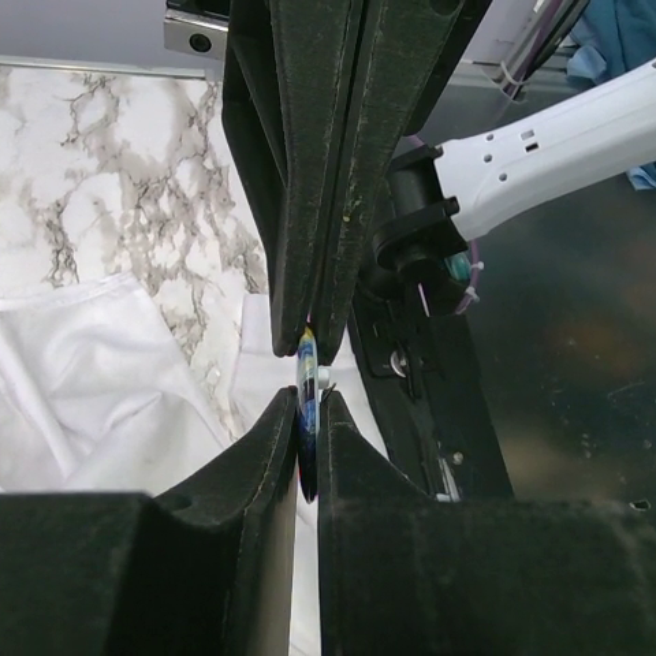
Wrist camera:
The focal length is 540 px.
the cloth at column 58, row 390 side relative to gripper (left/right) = left
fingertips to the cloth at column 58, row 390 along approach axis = 13.7cm
